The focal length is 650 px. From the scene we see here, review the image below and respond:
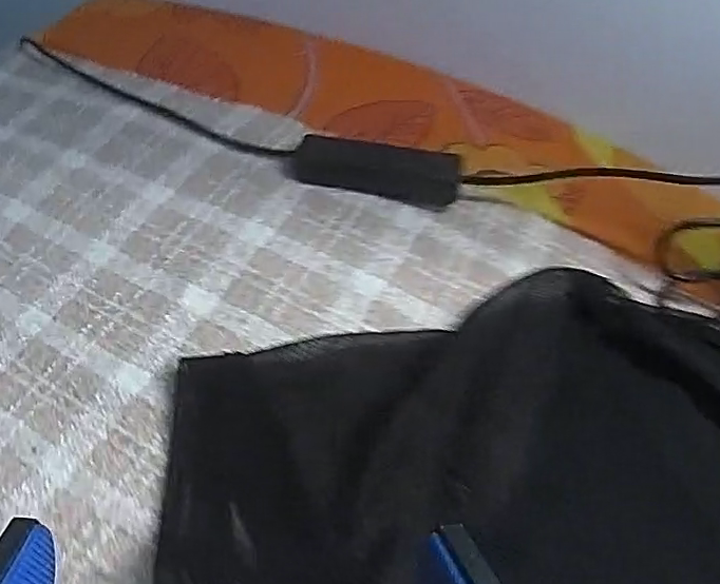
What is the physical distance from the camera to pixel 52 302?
0.204m

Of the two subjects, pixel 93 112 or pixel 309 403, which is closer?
pixel 309 403

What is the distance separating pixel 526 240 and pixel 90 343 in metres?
0.165

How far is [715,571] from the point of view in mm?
175

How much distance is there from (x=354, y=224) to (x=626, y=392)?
11.7cm

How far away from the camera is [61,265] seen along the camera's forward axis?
0.215m

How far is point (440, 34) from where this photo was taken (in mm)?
294

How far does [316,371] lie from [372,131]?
0.122 metres

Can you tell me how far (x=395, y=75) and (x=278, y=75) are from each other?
57 mm

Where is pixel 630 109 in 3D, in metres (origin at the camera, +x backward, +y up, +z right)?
(-0.272, 0.084, 0.127)

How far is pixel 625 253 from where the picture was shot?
0.249 meters

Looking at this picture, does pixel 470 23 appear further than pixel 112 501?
Yes

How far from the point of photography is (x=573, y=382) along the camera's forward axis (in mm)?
210

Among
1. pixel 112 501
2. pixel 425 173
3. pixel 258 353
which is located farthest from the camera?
pixel 425 173

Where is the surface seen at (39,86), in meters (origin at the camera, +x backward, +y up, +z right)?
(-0.284, 0.107, -0.155)

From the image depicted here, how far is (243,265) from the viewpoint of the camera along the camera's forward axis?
0.224m

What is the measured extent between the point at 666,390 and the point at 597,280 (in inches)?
1.91

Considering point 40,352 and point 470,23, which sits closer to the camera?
point 40,352

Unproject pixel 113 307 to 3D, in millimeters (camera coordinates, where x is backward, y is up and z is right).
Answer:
(-206, -5, -83)

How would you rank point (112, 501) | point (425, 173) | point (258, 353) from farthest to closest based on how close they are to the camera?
point (425, 173) > point (258, 353) > point (112, 501)

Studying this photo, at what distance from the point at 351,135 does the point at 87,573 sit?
20.1cm

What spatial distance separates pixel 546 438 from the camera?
193 mm

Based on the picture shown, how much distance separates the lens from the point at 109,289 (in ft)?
0.689
